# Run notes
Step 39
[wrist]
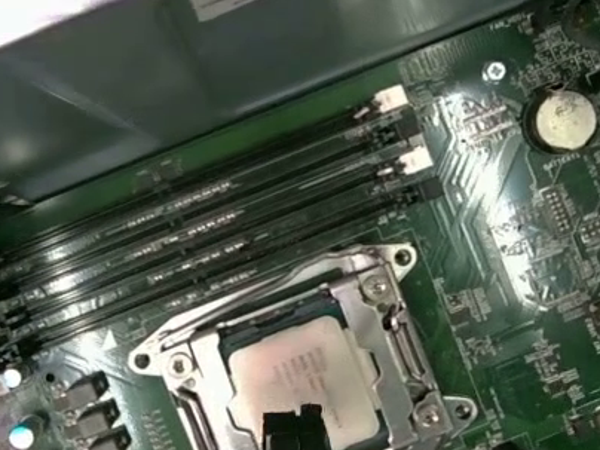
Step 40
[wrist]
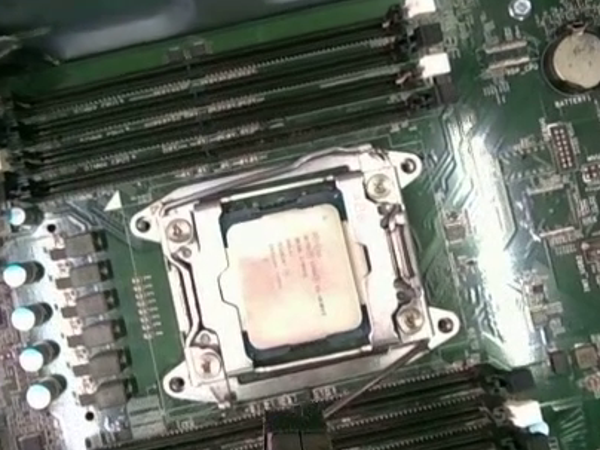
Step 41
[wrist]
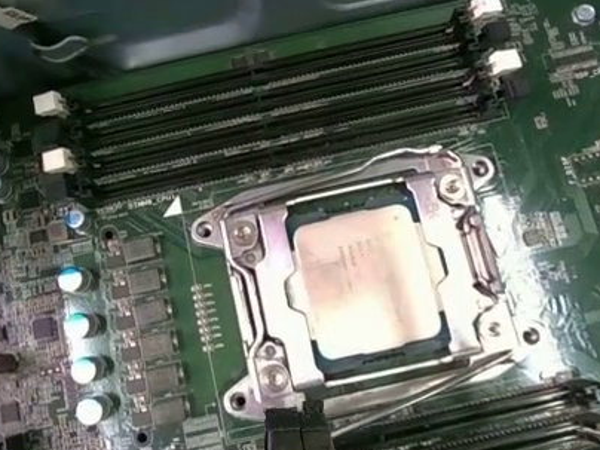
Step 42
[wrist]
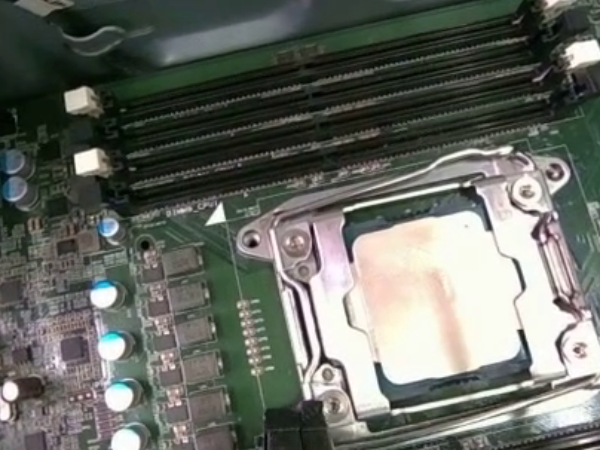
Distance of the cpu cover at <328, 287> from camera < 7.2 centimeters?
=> no
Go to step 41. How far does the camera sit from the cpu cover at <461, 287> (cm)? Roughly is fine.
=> 19 centimeters
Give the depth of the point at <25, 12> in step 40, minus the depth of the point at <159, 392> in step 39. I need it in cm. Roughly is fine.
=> -3 centimeters
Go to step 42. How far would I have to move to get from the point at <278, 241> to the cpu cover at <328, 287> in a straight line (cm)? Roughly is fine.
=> 2 centimeters
